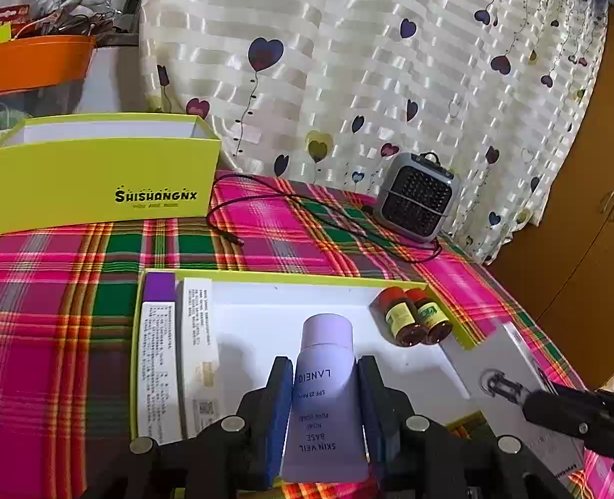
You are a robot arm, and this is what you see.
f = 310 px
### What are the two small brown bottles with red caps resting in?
They are resting in the shallow white box with a yellow-green rim.

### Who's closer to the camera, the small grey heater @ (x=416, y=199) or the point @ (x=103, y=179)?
the point @ (x=103, y=179)

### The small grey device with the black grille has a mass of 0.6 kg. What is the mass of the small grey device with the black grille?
Its mass is 0.6 kg.

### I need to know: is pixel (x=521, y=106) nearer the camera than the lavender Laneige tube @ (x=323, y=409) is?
no

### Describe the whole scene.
A black gripper holds a lavender Laneige tube over an open white box on a colourful plaid cloth. The box also holds two slim cartons and two small brown bottles with red caps. Behind it are a yellow-green Shishangnx box, a small grey device with a black grille, and a pale curtain with a heart pattern.

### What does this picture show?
It shows a robot-style gripper holding a cosmetic tube over an open box of small items on a plaid-covered surface.

